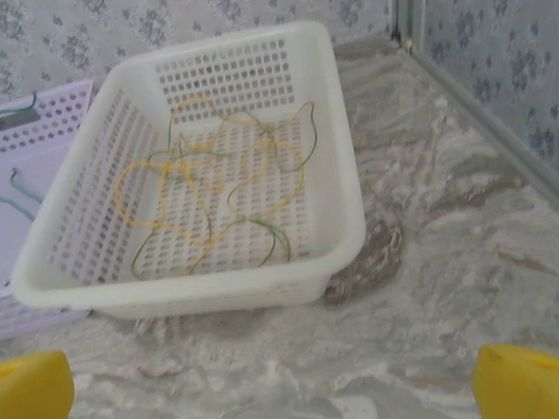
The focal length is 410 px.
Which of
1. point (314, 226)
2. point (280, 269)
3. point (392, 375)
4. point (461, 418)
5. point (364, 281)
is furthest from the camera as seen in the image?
point (314, 226)

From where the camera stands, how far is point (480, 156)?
1.421 feet

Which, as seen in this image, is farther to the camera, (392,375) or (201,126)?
(201,126)

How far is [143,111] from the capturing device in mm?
511

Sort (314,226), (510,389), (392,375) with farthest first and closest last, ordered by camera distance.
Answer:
(314,226)
(392,375)
(510,389)

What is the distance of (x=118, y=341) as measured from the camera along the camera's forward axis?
0.367 meters

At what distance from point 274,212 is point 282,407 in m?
0.188

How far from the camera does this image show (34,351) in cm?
37.6

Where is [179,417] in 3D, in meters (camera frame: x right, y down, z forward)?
(-0.078, 0.161, 0.314)

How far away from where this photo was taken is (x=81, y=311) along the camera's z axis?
0.380 metres

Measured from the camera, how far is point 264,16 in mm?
609

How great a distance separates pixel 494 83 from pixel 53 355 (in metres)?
0.566

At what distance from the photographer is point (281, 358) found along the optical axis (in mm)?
330

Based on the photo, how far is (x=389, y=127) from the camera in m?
0.490

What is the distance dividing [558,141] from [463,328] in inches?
10.13

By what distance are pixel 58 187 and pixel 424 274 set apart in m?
0.329

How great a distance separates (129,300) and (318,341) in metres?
0.153

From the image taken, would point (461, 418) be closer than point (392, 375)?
Yes

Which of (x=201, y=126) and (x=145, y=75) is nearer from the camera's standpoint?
(x=145, y=75)

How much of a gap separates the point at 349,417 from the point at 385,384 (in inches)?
1.40

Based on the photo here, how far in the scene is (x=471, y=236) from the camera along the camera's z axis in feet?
1.218

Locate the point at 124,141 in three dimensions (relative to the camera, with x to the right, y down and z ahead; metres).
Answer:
(-0.177, -0.077, 0.463)

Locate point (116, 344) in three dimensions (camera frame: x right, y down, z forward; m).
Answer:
(-0.147, 0.122, 0.365)
